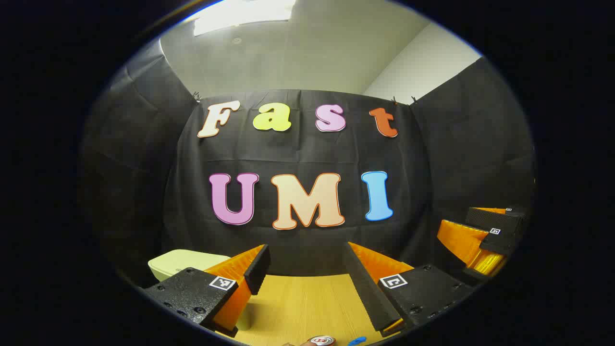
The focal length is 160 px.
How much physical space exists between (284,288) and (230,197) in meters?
0.561

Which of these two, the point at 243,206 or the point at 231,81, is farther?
the point at 231,81

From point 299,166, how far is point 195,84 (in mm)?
2373

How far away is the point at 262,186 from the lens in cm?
71.1

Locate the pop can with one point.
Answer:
(321,340)

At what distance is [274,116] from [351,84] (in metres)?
1.749

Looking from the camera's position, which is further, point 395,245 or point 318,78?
point 318,78

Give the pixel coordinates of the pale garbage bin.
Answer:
(185, 263)

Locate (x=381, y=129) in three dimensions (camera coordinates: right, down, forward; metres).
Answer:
(0.442, -0.316, 0.811)

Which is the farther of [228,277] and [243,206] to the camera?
[243,206]

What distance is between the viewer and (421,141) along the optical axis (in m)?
0.745

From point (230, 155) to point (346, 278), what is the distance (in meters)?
0.935

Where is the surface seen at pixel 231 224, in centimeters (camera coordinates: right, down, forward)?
(-38.3, 27.5, 67.4)

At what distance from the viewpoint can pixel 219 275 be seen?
67 mm

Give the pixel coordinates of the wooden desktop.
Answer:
(298, 302)

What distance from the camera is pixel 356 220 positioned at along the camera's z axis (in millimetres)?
688

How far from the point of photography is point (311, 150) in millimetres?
781

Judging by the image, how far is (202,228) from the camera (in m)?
0.665

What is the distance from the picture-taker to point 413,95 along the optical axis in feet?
2.879

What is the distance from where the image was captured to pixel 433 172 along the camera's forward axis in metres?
0.651
